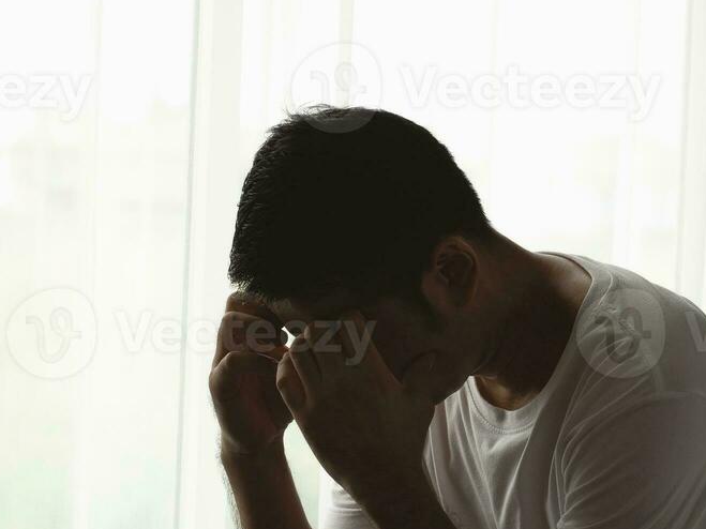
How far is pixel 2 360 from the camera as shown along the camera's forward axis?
188cm

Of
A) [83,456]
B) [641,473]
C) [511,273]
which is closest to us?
[641,473]

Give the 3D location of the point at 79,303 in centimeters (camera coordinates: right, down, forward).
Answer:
(-41, 6, 190)

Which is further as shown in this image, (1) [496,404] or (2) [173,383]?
(2) [173,383]

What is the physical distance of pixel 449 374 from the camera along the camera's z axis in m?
1.22

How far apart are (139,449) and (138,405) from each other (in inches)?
2.7

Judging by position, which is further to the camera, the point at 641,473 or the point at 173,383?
the point at 173,383

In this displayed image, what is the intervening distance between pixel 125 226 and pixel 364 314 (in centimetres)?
85

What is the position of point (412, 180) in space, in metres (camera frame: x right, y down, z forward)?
(0.06, -0.08, 1.20)

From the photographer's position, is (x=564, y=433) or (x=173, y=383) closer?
(x=564, y=433)

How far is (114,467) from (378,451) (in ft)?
2.96

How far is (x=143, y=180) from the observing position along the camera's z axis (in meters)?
1.95

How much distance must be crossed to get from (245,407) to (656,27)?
1288 mm

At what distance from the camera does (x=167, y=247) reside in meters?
1.96

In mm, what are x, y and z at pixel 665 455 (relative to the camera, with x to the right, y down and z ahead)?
(269, 164, 1065)

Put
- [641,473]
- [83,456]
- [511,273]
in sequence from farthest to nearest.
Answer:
[83,456], [511,273], [641,473]

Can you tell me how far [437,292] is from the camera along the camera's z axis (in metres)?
1.20

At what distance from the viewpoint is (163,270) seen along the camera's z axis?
1.95m

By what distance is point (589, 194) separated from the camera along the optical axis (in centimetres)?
221

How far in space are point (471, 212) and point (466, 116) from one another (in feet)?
2.97

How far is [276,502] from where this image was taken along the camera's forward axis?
136 cm

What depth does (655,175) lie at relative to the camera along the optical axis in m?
2.27
